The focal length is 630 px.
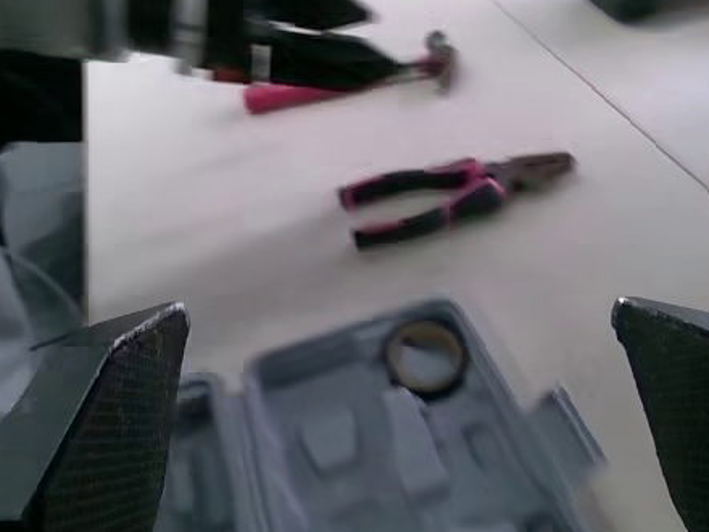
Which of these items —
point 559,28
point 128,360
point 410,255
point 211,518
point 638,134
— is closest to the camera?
point 128,360

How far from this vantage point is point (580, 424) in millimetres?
261

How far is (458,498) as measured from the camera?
270 mm

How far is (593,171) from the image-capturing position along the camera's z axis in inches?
16.27

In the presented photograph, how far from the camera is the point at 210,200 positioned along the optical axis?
444 mm

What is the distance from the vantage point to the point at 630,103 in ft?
1.502

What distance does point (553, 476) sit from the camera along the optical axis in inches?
10.32

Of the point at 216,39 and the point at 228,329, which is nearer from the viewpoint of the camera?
the point at 216,39

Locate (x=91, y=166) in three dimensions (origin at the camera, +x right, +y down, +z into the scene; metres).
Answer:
(-0.209, -0.079, 0.494)

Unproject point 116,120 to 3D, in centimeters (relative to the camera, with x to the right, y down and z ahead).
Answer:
(-20.4, -12.5, 53.5)

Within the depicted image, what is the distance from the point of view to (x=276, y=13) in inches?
13.08

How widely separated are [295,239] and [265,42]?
0.131 meters

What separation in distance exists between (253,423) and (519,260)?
17.9cm

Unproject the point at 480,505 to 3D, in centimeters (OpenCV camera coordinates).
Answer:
(5.4, 10.2, 26.6)

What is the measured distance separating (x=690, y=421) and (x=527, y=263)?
0.291 meters

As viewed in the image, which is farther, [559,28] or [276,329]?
[559,28]

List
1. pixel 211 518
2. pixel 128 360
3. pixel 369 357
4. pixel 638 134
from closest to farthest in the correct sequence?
pixel 128 360 < pixel 211 518 < pixel 369 357 < pixel 638 134

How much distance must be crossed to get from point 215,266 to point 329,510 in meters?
0.180

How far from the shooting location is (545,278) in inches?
14.06

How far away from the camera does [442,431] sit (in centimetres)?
29.3

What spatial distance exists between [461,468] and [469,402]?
34mm

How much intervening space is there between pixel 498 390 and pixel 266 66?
0.656 feet

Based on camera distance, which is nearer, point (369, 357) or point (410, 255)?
point (369, 357)
